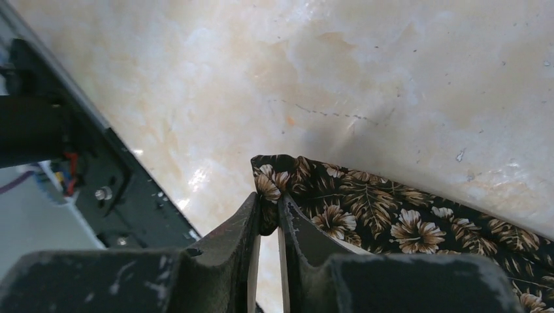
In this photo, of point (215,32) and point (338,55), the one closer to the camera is point (338,55).
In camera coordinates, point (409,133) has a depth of 146 mm.
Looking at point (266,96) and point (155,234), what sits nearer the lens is point (266,96).
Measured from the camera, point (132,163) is 253 mm away.
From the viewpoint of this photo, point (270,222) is 138 mm away.
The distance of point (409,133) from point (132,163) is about 227 mm.
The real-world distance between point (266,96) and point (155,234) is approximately 170 mm.
